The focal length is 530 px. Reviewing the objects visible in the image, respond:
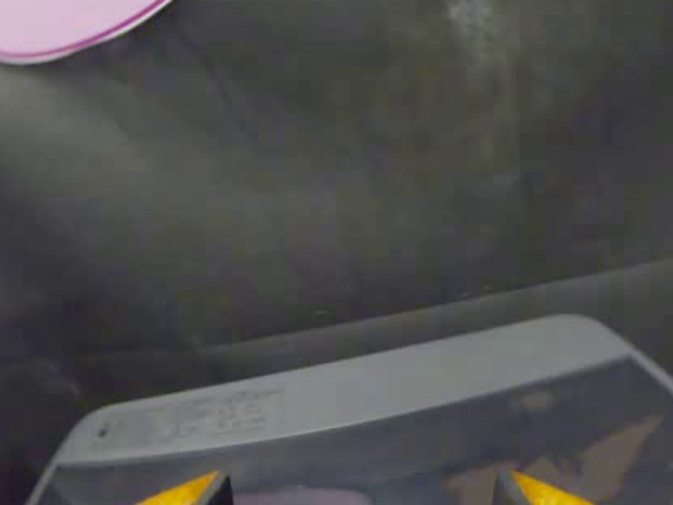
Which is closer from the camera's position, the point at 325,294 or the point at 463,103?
the point at 463,103

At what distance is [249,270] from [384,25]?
0.255 meters

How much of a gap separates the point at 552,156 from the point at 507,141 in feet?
0.144

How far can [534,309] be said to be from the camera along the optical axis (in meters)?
0.470

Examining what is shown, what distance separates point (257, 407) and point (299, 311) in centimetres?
17.8

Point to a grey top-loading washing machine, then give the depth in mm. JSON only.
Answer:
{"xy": [365, 417], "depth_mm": 267}

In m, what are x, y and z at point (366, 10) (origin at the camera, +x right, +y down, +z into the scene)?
(0.020, -0.215, 0.374)

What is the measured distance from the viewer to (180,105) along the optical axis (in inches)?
15.76

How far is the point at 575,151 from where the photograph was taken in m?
0.417

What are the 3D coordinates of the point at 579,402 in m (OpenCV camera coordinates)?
(0.122, 0.086, 0.241)

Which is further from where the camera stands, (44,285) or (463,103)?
(44,285)

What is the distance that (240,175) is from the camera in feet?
1.383

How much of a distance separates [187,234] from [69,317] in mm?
159

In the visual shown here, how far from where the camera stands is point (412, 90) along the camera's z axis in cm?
39.8

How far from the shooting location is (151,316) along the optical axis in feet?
1.524

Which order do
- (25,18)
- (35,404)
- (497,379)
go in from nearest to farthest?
(497,379)
(25,18)
(35,404)

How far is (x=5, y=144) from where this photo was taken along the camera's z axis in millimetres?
406

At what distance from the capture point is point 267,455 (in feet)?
0.851
